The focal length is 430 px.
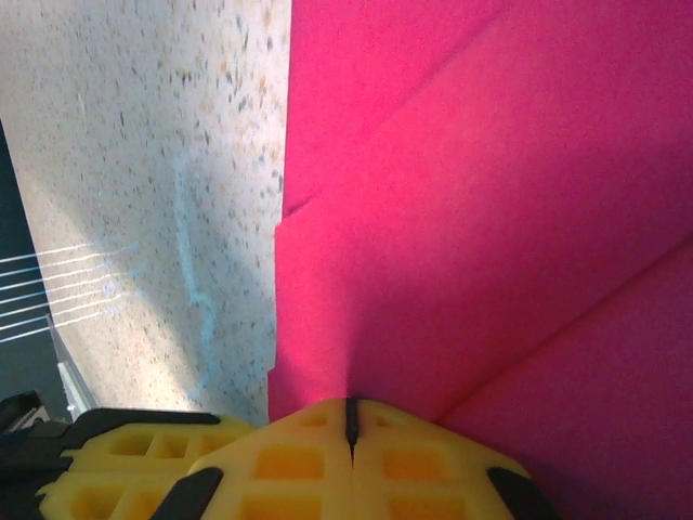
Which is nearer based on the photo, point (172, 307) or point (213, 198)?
point (213, 198)

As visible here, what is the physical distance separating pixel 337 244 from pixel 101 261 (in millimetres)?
226

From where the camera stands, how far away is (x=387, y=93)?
67mm

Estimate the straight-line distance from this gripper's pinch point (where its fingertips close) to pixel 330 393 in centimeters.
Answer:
0.9

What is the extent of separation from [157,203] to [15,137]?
346 mm

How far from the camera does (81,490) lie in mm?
94

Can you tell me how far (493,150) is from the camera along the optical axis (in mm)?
55

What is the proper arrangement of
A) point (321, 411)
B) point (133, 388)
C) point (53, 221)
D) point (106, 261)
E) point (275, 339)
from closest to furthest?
1. point (321, 411)
2. point (275, 339)
3. point (106, 261)
4. point (133, 388)
5. point (53, 221)

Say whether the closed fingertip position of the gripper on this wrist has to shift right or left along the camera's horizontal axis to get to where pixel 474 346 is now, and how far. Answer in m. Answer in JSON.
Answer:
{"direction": "right", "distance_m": 0.018}

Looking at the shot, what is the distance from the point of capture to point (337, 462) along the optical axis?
6.4cm

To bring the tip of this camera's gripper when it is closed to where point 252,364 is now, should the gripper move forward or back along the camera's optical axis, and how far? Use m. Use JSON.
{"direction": "forward", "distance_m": 0.038}

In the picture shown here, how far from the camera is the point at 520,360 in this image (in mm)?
61

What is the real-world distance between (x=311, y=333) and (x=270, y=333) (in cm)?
2.4

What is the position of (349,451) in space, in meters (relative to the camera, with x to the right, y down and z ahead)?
(0.000, 0.030, 0.067)

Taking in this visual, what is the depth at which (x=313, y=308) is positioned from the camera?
0.310ft

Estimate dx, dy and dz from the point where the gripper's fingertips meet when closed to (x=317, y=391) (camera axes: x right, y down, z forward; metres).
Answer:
(-0.009, -0.004, 0.010)

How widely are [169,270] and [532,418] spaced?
0.475 ft

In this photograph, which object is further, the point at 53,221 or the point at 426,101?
the point at 53,221

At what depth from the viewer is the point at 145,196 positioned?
0.167 metres

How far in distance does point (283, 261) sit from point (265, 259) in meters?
0.011

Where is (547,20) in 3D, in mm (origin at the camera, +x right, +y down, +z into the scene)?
(23, -28, 48)

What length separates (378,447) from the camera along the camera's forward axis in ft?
0.224

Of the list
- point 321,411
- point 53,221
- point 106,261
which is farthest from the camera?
point 53,221

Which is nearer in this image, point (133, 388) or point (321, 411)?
point (321, 411)

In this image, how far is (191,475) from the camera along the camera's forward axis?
0.200 ft

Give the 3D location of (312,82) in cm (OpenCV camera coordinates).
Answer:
(-0.7, -3.4, 8.0)

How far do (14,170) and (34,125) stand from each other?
20.1 cm
